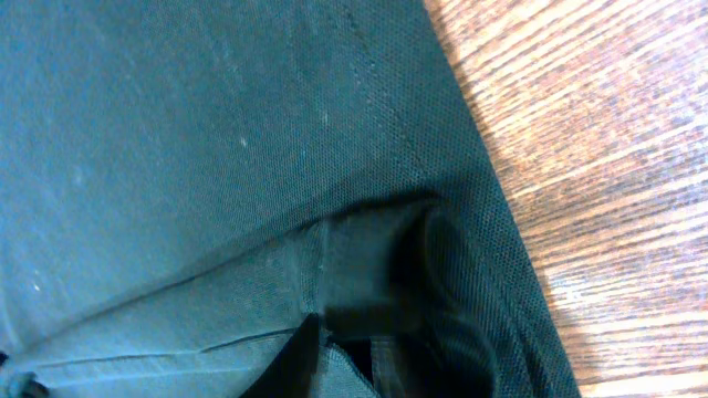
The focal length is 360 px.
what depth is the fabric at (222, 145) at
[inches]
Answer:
4.4 inches
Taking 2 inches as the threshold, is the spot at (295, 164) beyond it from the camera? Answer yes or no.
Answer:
Yes
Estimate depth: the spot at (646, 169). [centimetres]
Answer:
7.0 centimetres
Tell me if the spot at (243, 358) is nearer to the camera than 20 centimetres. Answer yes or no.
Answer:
Yes
